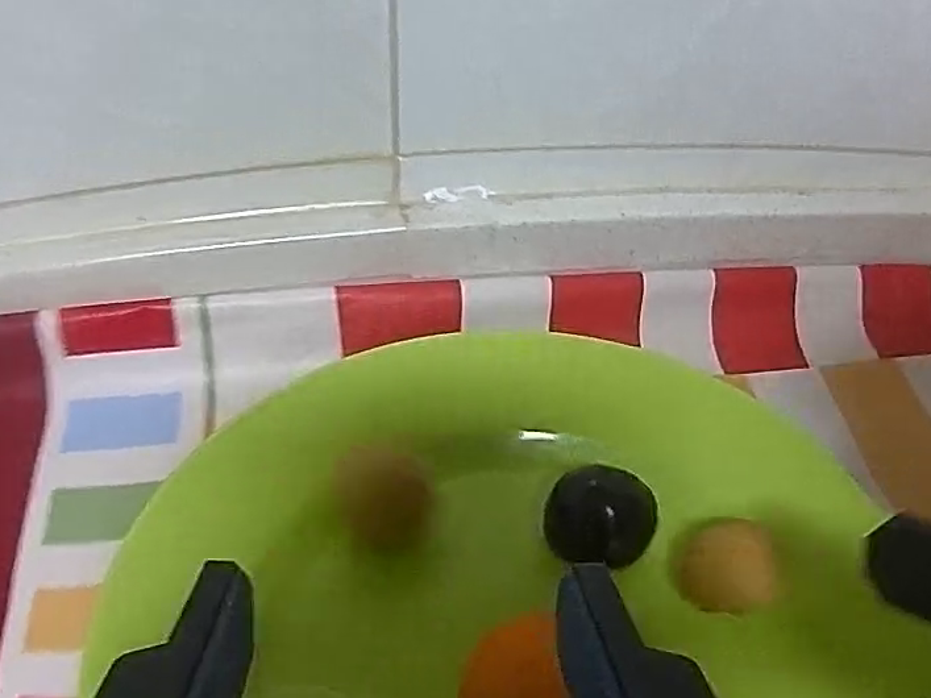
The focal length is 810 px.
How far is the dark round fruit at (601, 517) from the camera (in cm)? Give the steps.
True size ≈ 3.1 cm
Edges: (543, 511), (658, 523)
Apparent size = √((658 - 543)² + (523 - 511)²) = 116 px
Depth = focal length × true size / apparent size = 810 × 3.1 / 116 = 21.6 cm
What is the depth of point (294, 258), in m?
0.26
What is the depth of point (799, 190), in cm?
27.9
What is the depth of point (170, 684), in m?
0.09
